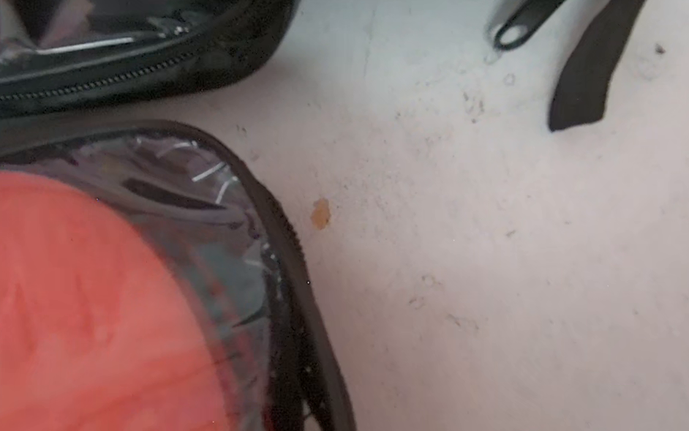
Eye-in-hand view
Q: distance between the spot at (115, 25) and the spot at (565, 77)?
[A] 0.179 meters
[B] 0.277 meters
[C] 0.116 meters
[D] 0.075 meters
-> [C] 0.116 meters
Give the depth of the spot at (592, 255) relative to the camera.
[A] 0.125 meters
[B] 0.392 meters
[C] 0.221 meters
[D] 0.070 meters
-> [A] 0.125 meters
For the log: distance between the spot at (592, 255) and the spot at (521, 410)?
[A] 0.016 meters
[B] 0.041 meters
[C] 0.066 meters
[D] 0.025 meters
-> [B] 0.041 meters
Which one's nearer, the spot at (302, 8) or the spot at (565, 77)?
[A] the spot at (302, 8)
[B] the spot at (565, 77)
-> [B] the spot at (565, 77)
In this photo, does the spot at (115, 25) lie less than 0.075 meters from the point the shot was taken from?
[A] No
[B] Yes
-> [A] No
What's the 3D distance the spot at (411, 347) to the spot at (302, 8)?
[A] 0.099 meters
[B] 0.140 meters
-> [A] 0.099 meters
Along the viewing direction, how far away is the spot at (467, 107)?
[A] 0.330 meters
[B] 0.089 meters
[C] 0.138 meters
[D] 0.213 meters
-> [C] 0.138 meters
